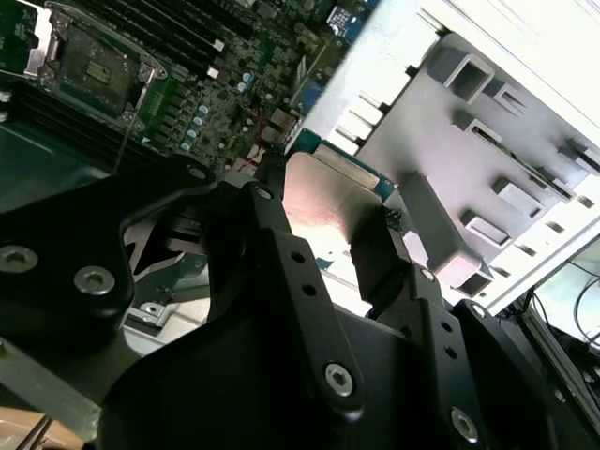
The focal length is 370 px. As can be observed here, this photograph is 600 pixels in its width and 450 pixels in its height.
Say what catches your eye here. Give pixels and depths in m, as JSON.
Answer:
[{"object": "cpu", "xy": [331, 202], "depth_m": 0.147}]

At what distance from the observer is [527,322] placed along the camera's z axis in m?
1.216

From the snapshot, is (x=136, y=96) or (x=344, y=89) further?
(x=136, y=96)

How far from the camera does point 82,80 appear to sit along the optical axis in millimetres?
322

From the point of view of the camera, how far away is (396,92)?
0.348 meters

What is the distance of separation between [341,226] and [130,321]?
19.6cm

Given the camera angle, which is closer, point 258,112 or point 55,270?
point 55,270

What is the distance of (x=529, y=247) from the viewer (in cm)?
44.2

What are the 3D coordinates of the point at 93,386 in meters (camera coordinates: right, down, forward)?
(-0.032, 0.026, 0.058)

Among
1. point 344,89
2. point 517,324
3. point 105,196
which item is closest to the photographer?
point 105,196

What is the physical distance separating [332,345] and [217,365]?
20 millimetres

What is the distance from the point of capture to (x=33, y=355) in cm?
5.7

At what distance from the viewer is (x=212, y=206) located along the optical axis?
10.4cm

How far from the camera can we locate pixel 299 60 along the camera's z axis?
1.034ft

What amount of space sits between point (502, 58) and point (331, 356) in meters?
0.360

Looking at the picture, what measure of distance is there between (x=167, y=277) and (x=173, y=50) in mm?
189

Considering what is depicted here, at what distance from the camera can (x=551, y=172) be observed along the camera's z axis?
381 millimetres

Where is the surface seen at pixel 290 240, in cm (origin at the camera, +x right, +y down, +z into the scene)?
(-0.2, 0.4, 9.1)
